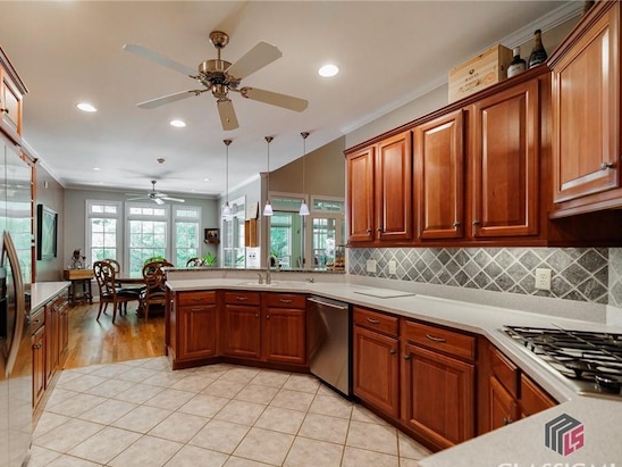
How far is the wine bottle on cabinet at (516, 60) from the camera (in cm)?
193.8
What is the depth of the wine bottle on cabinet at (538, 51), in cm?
188.9
